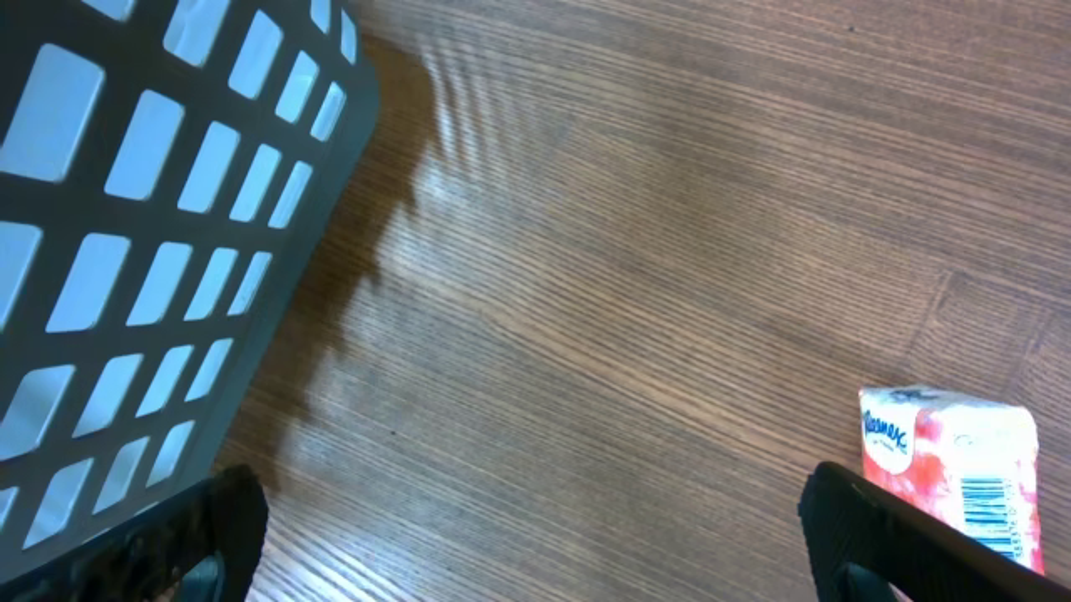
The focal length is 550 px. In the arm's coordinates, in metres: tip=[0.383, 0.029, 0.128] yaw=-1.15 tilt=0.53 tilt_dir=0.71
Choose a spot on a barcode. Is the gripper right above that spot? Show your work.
Barcode: at (991, 525)
Where the gripper would land: (589, 398)
Offset right in the image ≈ 0.123 m
Offset up in the image ≈ -0.029 m
Image right, in the arm's axes = (cos(yaw), sin(yaw)) = (cos(-1.15), sin(-1.15)) = (0.408, -0.913)
Image up, in the arm's axes = (-sin(yaw), cos(yaw)) = (0.913, 0.408)
Move = offset right × image right + offset up × image up = 0.123 × (0.408, -0.913) + (-0.029) × (0.913, 0.408) = (0.024, -0.124) m
Target = tip + move = (0.383, 0.029) + (0.024, -0.124) = (0.407, -0.095) m
Length of the move = √(0.024² + (-0.124)²) = 0.126 m
Lined up (within 0.02 m)? 0.126 ≥ 0.02, so no
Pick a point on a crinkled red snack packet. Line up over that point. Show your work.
Crinkled red snack packet: at (949, 442)
Where the gripper would land: (589, 398)
Offset right in the image ≈ 0.113 m
Offset up in the image ≈ -0.005 m
Image right, in the arm's axes = (cos(yaw), sin(yaw)) = (cos(-1.15), sin(-1.15)) = (0.408, -0.913)
Image up, in the arm's axes = (-sin(yaw), cos(yaw)) = (0.913, 0.408)
Move = offset right × image right + offset up × image up = 0.113 × (0.408, -0.913) + (-0.005) × (0.913, 0.408) = (0.042, -0.105) m
Target = tip + move = (0.383, 0.029) + (0.042, -0.105) = (0.425, -0.076) m
Length of the move = √(0.042² + (-0.105)²) = 0.113 m
Lined up already (within 0.02 m)? 0.113 ≥ 0.02, so no
